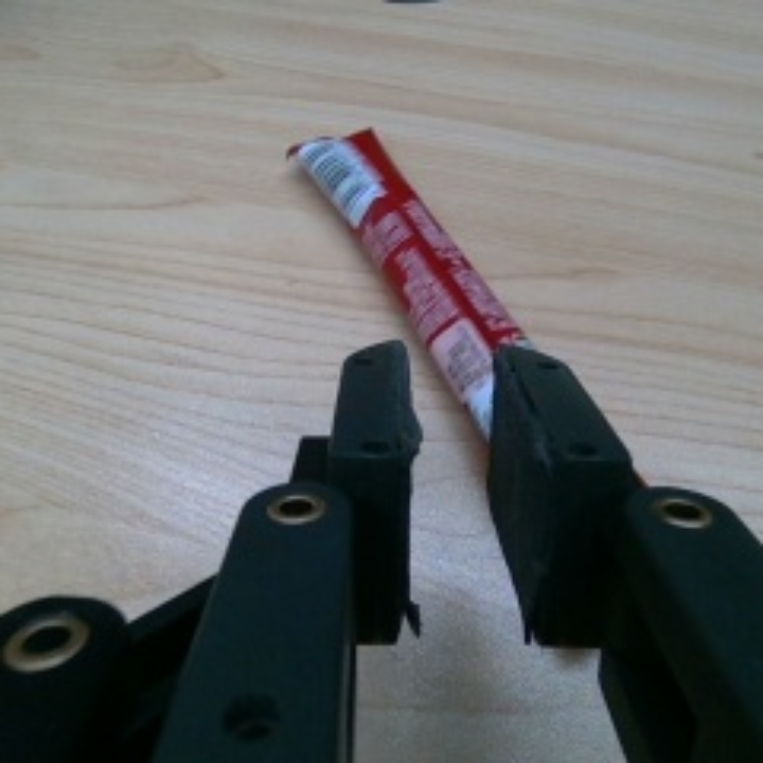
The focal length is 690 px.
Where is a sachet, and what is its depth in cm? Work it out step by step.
Location: (405, 259)
Opposite edges: (393, 289), (456, 244)
Size in the image = √((456 - 393)² + (289 - 244)²) = 77 px
Real size ≈ 1.8 cm
Depth = focal length × real size / size in the image = 690 × 1.8 / 77 = 16.1 cm
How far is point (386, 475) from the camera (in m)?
0.08
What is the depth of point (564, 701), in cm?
11.8
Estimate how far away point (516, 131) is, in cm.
21.4
